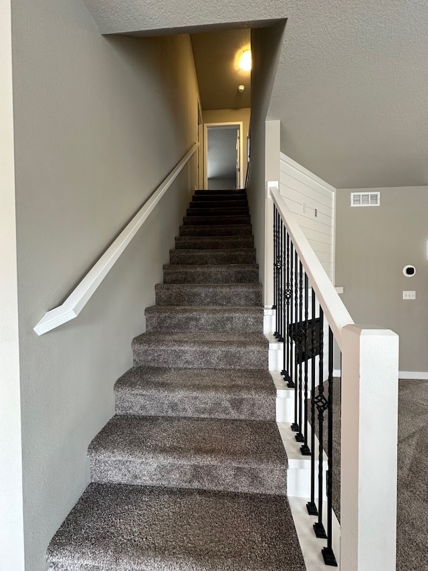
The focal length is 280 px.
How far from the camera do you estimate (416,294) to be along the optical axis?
354 cm

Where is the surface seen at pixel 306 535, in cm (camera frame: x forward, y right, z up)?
(102, 33, -90)

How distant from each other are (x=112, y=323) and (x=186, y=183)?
2.97m

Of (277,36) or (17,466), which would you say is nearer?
(17,466)

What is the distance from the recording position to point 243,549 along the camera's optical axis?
98 centimetres

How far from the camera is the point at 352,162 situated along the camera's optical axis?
2854mm

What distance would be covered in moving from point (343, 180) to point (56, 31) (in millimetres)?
3100

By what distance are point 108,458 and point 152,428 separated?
0.79 ft

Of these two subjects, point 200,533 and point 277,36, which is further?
point 277,36

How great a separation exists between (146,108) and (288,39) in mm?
1195

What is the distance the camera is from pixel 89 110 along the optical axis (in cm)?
136

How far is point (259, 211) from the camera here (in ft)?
8.68

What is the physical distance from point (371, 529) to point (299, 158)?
282 cm

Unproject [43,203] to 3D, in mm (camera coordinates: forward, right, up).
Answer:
(1055, -632, 303)

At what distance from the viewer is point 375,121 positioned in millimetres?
2109

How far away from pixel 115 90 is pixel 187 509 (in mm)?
2128

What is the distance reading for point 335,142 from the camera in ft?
8.03

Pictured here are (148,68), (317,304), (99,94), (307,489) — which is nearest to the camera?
(307,489)

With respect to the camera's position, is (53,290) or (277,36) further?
(277,36)

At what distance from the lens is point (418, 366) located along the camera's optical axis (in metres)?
3.49

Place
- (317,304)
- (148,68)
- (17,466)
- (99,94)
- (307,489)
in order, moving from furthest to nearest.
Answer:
(317,304)
(148,68)
(99,94)
(307,489)
(17,466)

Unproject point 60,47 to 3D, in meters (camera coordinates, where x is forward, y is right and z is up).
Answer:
(1.15, -0.62, 0.96)

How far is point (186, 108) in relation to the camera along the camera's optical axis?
404cm
